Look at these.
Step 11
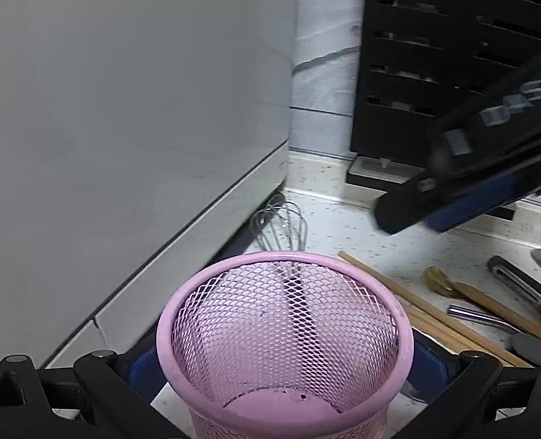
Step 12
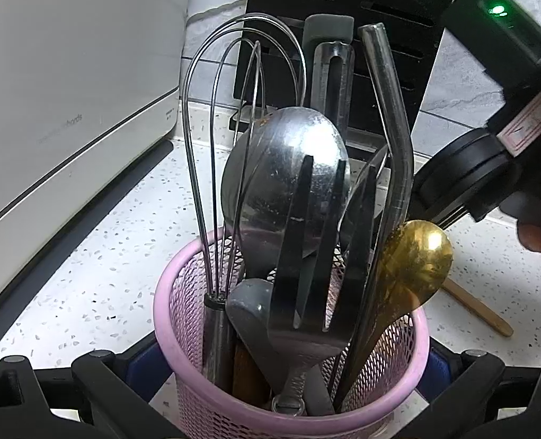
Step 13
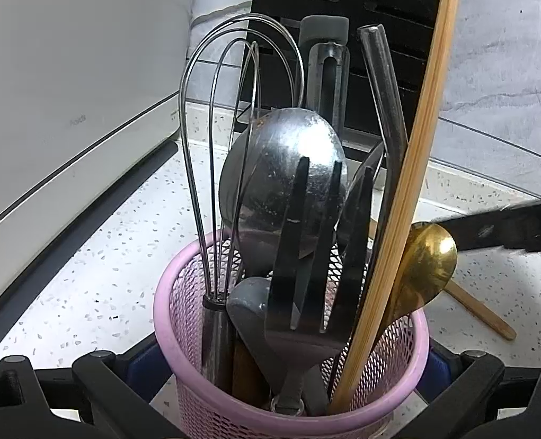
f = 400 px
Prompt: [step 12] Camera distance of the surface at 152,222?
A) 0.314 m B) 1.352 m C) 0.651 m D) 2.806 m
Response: A)

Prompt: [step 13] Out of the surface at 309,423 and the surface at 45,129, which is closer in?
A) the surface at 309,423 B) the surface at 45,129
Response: A)

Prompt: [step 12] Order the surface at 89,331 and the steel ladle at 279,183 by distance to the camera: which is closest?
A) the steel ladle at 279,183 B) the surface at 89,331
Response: A)

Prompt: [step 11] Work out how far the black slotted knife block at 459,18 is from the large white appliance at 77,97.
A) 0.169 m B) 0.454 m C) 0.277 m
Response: C)

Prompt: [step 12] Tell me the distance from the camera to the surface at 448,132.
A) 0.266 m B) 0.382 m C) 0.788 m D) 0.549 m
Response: B)

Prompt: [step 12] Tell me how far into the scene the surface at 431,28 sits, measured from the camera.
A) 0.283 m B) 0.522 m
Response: A)

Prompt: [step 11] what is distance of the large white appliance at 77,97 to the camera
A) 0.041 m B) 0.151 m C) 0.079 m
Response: B)

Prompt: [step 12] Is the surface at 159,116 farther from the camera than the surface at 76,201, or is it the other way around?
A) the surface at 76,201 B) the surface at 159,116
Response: B)

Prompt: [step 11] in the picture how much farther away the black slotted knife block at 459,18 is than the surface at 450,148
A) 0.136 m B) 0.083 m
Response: A)

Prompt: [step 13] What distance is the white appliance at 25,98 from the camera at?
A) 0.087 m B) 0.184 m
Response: B)

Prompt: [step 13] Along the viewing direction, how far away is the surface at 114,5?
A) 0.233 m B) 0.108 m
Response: A)

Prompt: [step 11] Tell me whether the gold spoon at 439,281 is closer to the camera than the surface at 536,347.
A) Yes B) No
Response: B)

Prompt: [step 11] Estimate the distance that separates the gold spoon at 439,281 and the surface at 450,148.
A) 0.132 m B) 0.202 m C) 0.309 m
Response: B)

